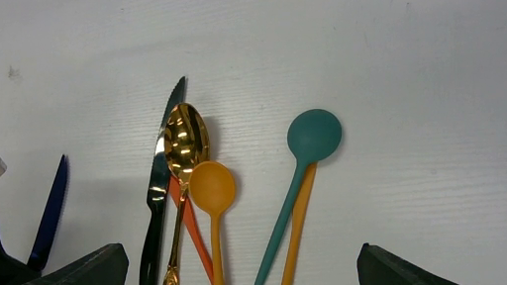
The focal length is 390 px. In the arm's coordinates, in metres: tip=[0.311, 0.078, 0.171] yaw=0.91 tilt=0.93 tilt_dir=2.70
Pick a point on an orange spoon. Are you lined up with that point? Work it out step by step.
Orange spoon: at (213, 185)
Where the gripper would land if lowered vertically: (303, 233)
Error right in the picture ≈ -0.072 m
Error up in the picture ≈ 0.039 m
Picture right, in the arm's axes = (cos(yaw), sin(yaw)) = (cos(0.91), sin(0.91)) = (0.614, 0.790)
Picture up, in the arm's axes = (-sin(yaw), cos(yaw)) = (-0.790, 0.614)
Move = error right × picture right + error up × picture up = -0.072 × (0.614, 0.790) + 0.039 × (-0.790, 0.614) = (-0.075, -0.033) m
New position = tip + move = (0.311, 0.078) + (-0.075, -0.033) = (0.236, 0.045) m
Length of the move = √((-0.075)² + (-0.033)²) = 0.082 m
Lined up (within 0.02 m)? 0.082 ≥ 0.02, so no
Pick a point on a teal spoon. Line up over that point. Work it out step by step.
Teal spoon: at (314, 136)
Where the gripper would land if lowered vertically: (303, 233)
Error right in the picture ≈ 0.012 m
Error up in the picture ≈ 0.075 m
Picture right, in the arm's axes = (cos(yaw), sin(yaw)) = (cos(0.91), sin(0.91)) = (0.614, 0.790)
Picture up, in the arm's axes = (-sin(yaw), cos(yaw)) = (-0.790, 0.614)
Move = error right × picture right + error up × picture up = 0.012 × (0.614, 0.790) + 0.075 × (-0.790, 0.614) = (-0.052, 0.056) m
New position = tip + move = (0.311, 0.078) + (-0.052, 0.056) = (0.259, 0.134) m
Length of the move = √((-0.052)² + 0.056²) = 0.076 m
Lined up before the move (within 0.02 m)? 0.076 ≥ 0.02, so no
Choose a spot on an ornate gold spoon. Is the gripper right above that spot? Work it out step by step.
Ornate gold spoon: at (186, 141)
Where the gripper would land if lowered vertically: (303, 233)
Error right in the picture ≈ -0.089 m
Error up in the picture ≈ 0.074 m
Picture right, in the arm's axes = (cos(yaw), sin(yaw)) = (cos(0.91), sin(0.91)) = (0.614, 0.790)
Picture up, in the arm's axes = (-sin(yaw), cos(yaw)) = (-0.790, 0.614)
Move = error right × picture right + error up × picture up = -0.089 × (0.614, 0.790) + 0.074 × (-0.790, 0.614) = (-0.113, -0.025) m
New position = tip + move = (0.311, 0.078) + (-0.113, -0.025) = (0.198, 0.053) m
Length of the move = √((-0.113)² + (-0.025)²) = 0.116 m
Lined up (within 0.02 m)? 0.116 ≥ 0.02, so no
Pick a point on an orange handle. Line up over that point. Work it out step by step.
Orange handle: at (175, 192)
Where the gripper would land if lowered vertically: (303, 233)
Error right in the picture ≈ -0.112 m
Error up in the picture ≈ 0.035 m
Picture right, in the arm's axes = (cos(yaw), sin(yaw)) = (cos(0.91), sin(0.91)) = (0.614, 0.790)
Picture up, in the arm's axes = (-sin(yaw), cos(yaw)) = (-0.790, 0.614)
Move = error right × picture right + error up × picture up = -0.112 × (0.614, 0.790) + 0.035 × (-0.790, 0.614) = (-0.096, -0.067) m
New position = tip + move = (0.311, 0.078) + (-0.096, -0.067) = (0.215, 0.011) m
Length of the move = √((-0.096)² + (-0.067)²) = 0.117 m
Lined up before the move (within 0.02 m)? 0.117 ≥ 0.02, so no
